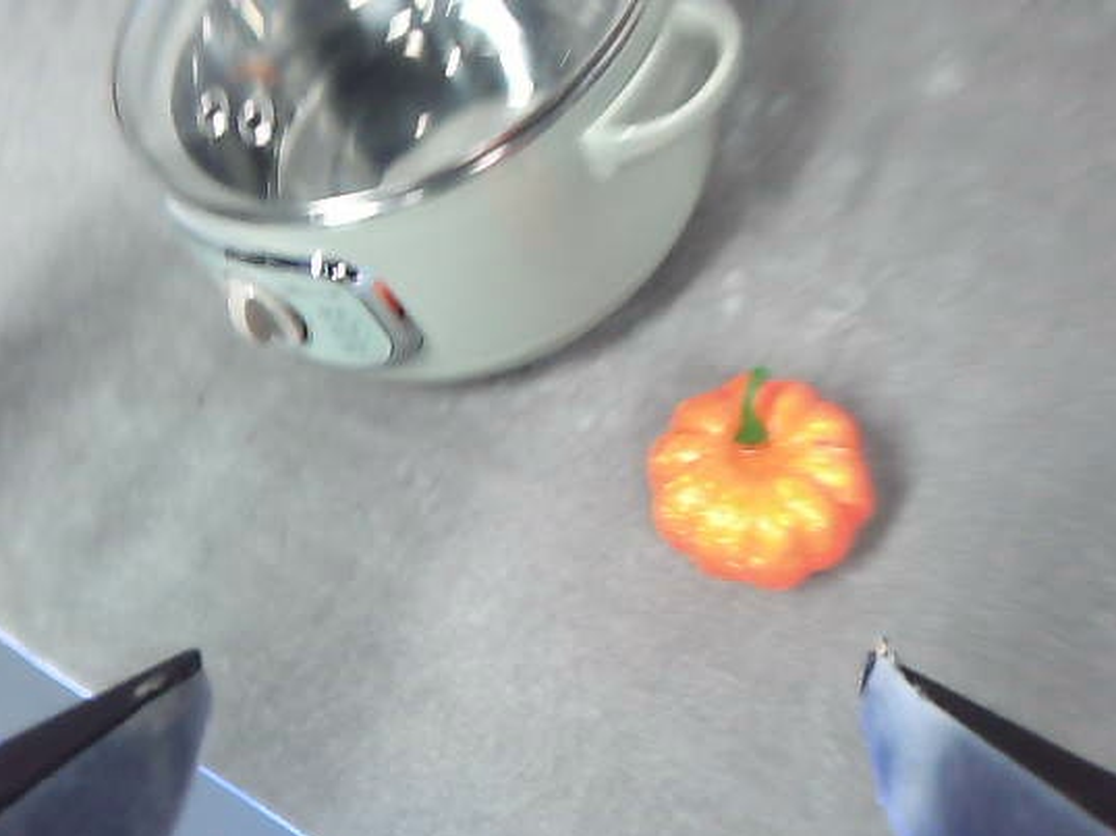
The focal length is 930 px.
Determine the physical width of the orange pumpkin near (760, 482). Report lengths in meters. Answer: 0.080 meters
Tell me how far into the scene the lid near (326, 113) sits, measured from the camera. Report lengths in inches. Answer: 19.1 inches
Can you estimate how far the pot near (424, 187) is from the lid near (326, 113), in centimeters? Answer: 20.0 centimeters
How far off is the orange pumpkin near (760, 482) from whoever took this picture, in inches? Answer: 13.2 inches
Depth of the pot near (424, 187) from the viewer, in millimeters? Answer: 324 millimeters
